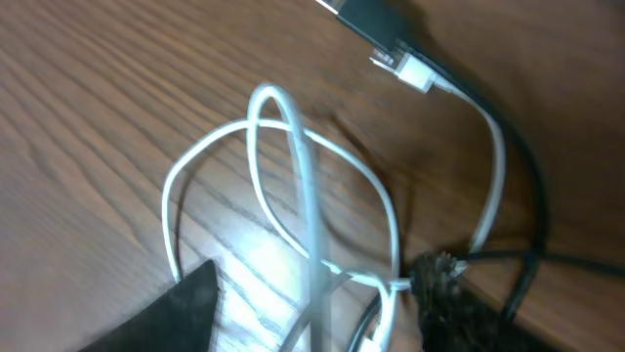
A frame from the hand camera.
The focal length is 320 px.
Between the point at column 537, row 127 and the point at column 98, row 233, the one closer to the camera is the point at column 537, row 127.
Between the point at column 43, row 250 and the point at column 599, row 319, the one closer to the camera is the point at column 599, row 319.
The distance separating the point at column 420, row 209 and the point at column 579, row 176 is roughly 5.9 cm.
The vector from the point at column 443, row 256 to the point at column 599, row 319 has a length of 5.9 cm.
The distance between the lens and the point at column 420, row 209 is 13.7 cm.
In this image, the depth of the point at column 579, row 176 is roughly 11.9 cm.
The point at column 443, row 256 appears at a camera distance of 13.4 cm.
